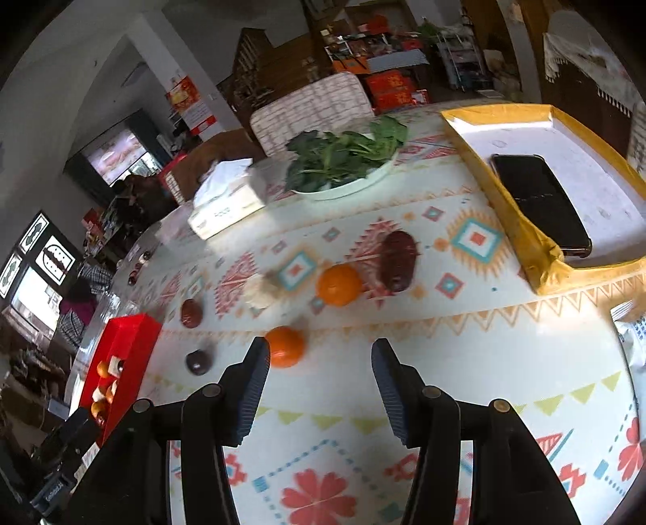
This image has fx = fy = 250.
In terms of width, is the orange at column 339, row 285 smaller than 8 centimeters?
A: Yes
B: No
A

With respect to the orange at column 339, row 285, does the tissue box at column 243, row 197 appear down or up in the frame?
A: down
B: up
B

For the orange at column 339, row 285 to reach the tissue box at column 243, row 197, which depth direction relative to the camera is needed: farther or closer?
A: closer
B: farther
B

